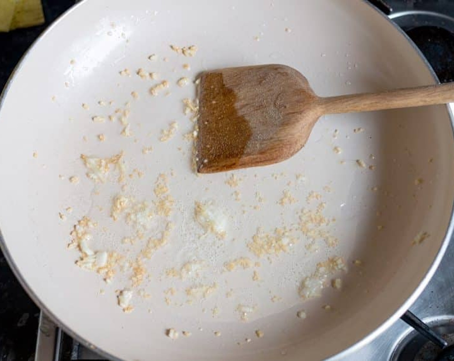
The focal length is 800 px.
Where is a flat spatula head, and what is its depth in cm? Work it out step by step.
Location: (252, 116)
Endpoints: (196, 142), (312, 90)
Apparent size = sqrt((312 - 196)^2 + (142 - 90)^2) = 127 px
Physical size: about 7.9 cm
Distance = focal length * physical size / apparent size = 800 * 7.9 / 127 = 49.8 cm
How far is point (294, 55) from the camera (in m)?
0.53
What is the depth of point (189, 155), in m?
0.51
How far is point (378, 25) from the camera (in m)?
0.51
